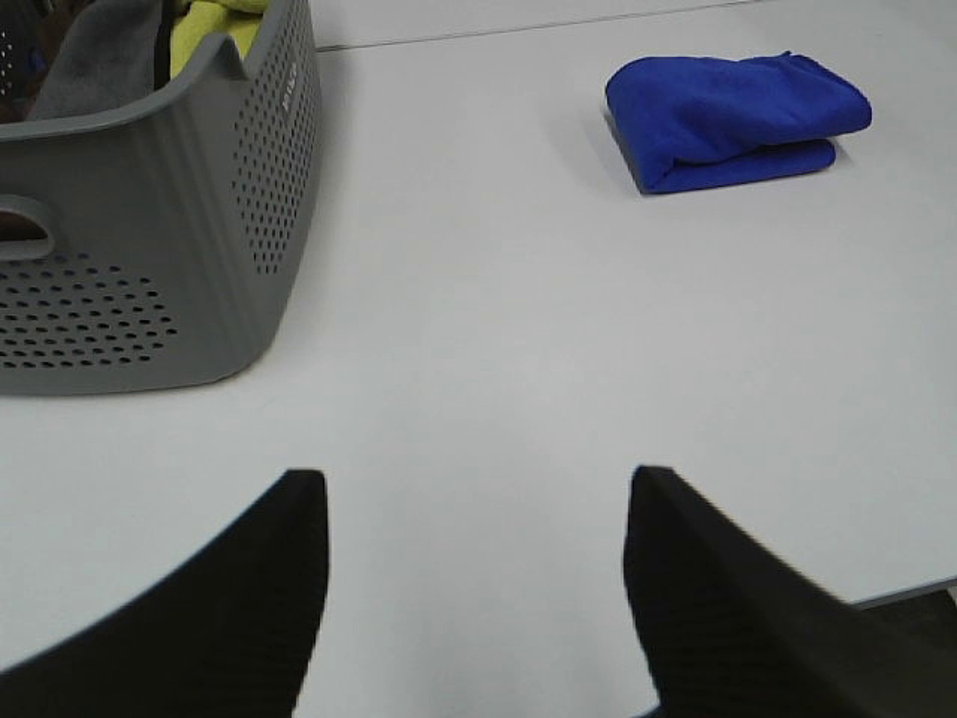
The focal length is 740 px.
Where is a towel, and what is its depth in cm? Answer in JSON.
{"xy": [703, 123], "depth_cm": 53.9}
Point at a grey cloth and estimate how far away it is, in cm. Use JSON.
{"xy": [105, 71], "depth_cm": 45.4}
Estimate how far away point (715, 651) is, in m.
0.085
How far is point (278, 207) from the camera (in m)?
0.449
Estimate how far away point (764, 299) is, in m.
0.482
